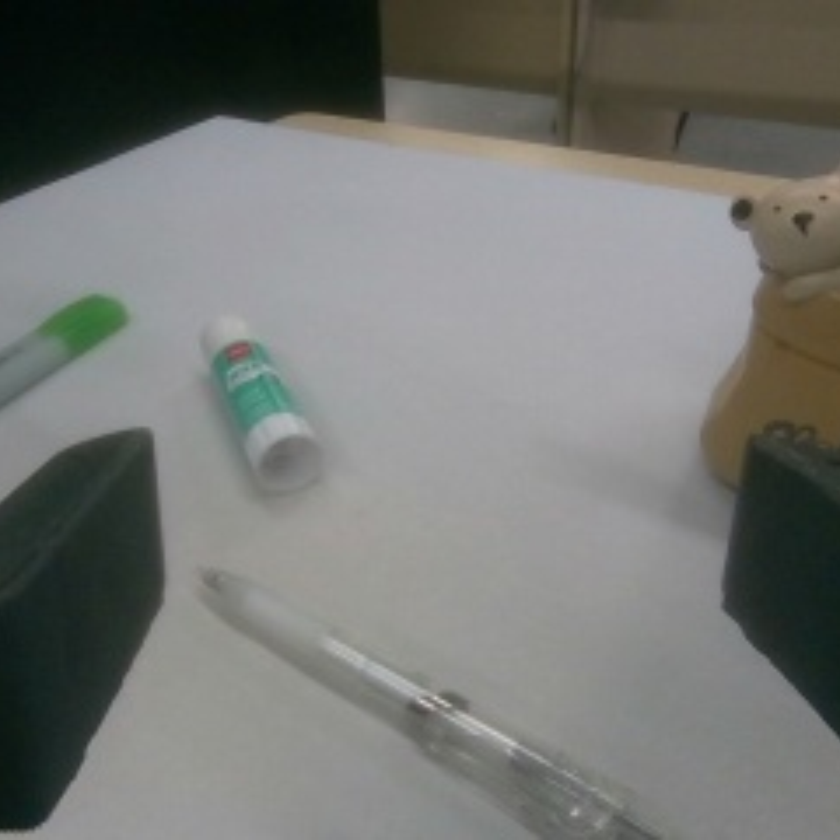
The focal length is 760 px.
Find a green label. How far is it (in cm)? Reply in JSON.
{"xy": [246, 376], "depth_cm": 29.3}
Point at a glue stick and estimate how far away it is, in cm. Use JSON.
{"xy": [278, 442], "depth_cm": 26.3}
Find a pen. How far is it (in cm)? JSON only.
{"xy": [71, 330], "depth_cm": 36.5}
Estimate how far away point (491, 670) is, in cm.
20.9
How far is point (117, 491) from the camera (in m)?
0.08
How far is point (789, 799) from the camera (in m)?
0.17
